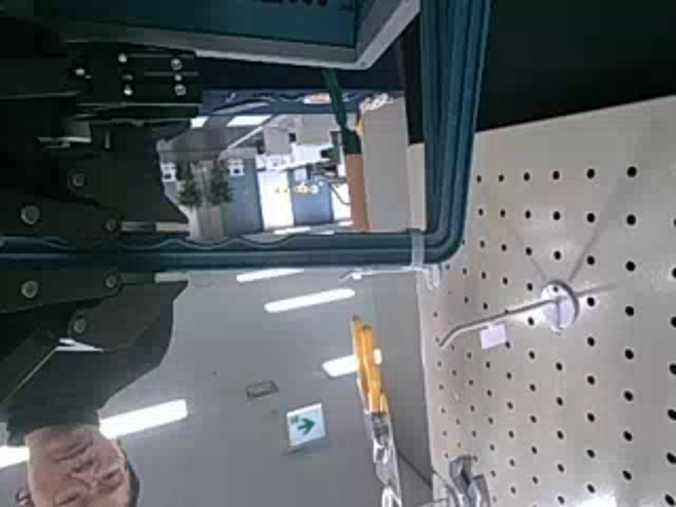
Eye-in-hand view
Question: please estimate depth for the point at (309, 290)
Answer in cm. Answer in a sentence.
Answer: Relative to the camera, the point at (309, 290) sits at a depth of 460 centimeters.

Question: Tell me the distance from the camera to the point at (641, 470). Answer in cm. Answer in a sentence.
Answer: The point at (641, 470) has a depth from the camera of 28 centimeters.

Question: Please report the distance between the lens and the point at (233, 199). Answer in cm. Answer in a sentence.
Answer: The photo places the point at (233, 199) at a depth of 498 centimeters.

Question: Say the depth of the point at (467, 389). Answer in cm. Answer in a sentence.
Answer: Seen from the camera, the point at (467, 389) lies at a depth of 46 centimeters.

